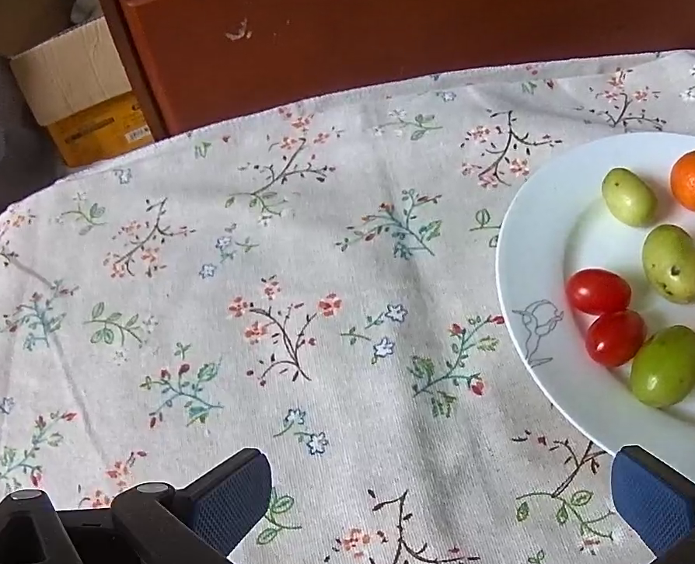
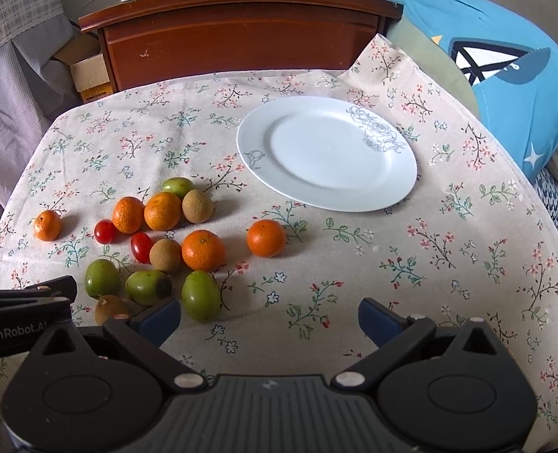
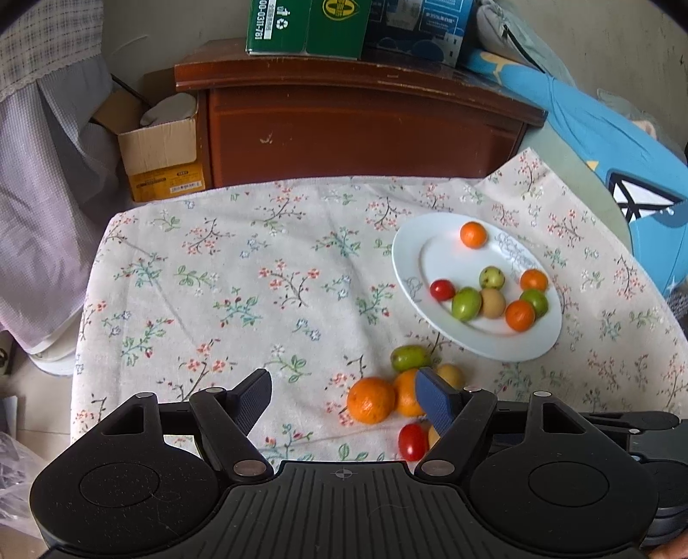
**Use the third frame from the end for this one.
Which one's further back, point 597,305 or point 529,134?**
point 529,134

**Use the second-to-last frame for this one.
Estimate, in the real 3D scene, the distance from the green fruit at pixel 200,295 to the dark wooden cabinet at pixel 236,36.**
about 37.7 centimetres

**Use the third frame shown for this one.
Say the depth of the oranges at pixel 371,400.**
about 20.0 centimetres

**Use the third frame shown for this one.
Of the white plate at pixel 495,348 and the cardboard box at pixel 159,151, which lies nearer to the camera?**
the white plate

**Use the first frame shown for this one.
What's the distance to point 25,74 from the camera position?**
about 41.8 centimetres

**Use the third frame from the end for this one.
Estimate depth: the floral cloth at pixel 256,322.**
about 26.7 centimetres

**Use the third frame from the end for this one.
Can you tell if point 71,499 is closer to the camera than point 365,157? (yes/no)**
yes

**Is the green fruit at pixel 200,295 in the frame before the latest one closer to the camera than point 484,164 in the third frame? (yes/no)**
yes

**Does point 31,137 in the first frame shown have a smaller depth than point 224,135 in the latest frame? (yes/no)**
no

